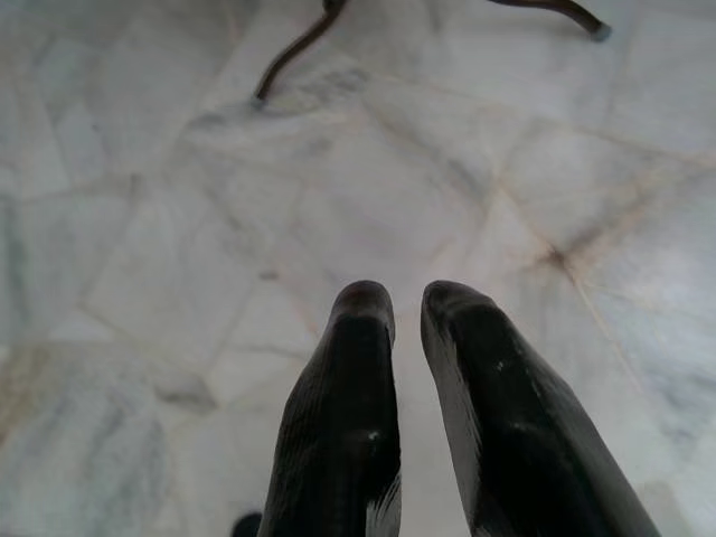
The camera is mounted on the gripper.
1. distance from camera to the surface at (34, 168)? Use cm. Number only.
100.1
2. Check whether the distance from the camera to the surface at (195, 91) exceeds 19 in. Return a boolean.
true
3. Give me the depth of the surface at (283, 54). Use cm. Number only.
80.3
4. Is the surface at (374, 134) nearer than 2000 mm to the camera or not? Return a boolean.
true
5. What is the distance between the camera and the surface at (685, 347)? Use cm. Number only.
59.8
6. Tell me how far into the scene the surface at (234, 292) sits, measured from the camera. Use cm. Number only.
80.2
